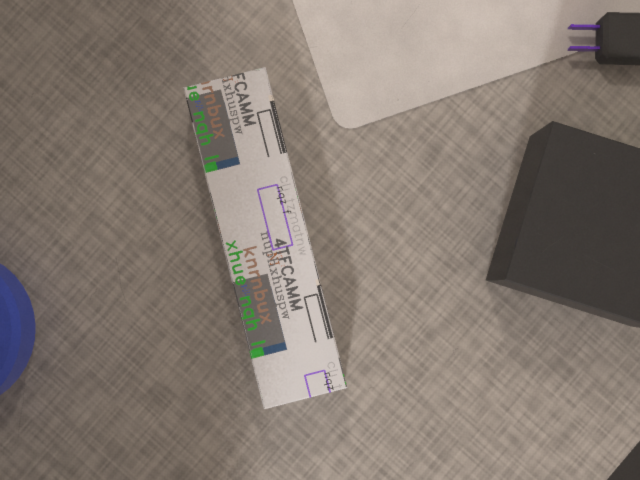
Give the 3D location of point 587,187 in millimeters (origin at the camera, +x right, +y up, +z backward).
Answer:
(143, 28, -499)

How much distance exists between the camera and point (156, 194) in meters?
0.552

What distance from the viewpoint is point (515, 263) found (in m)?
0.497

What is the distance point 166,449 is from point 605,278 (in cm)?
26.6

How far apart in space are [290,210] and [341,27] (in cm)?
12.2

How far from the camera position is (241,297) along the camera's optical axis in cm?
51.1

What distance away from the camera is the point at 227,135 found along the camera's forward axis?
0.515 m

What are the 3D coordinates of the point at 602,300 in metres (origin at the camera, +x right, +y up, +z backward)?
(0.150, -0.032, -0.496)

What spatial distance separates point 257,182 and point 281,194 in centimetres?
1.5

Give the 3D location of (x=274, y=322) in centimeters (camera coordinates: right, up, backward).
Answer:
(-2.5, -4.5, -51.0)

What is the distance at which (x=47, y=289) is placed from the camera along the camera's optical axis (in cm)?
54.9

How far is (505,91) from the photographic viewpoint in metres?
0.556

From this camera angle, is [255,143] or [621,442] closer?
[255,143]

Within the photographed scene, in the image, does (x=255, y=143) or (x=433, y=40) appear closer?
(x=255, y=143)

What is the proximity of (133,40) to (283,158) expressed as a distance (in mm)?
124

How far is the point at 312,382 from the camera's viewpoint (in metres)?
0.509

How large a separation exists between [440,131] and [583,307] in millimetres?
132

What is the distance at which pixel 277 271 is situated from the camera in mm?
511

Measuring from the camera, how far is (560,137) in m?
0.500

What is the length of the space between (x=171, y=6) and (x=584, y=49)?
0.245 m
